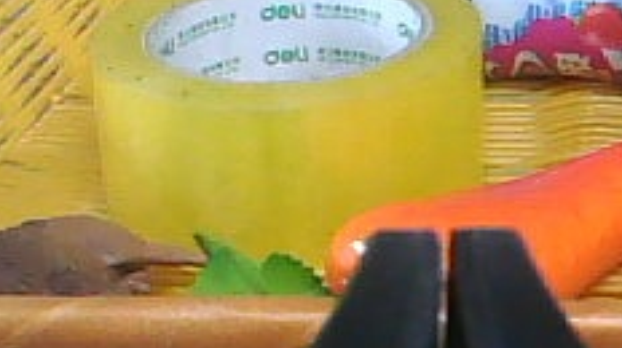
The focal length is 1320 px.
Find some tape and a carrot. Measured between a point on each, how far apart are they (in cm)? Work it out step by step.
Tape: pixel (280, 100), depth ≈ 32.5 cm
Carrot: pixel (615, 202), depth ≈ 31.5 cm
Offset in the image plane ≈ 8.5 cm
Depth offset = 32.5 − 31.5 = 1.0 cm
Distance = √(offset in the image plane² + depth offset²) = √(8.5² + 1.0²) = 8.6 cm
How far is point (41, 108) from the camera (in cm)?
43.1
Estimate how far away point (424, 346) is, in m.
0.091
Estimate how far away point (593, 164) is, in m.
0.327
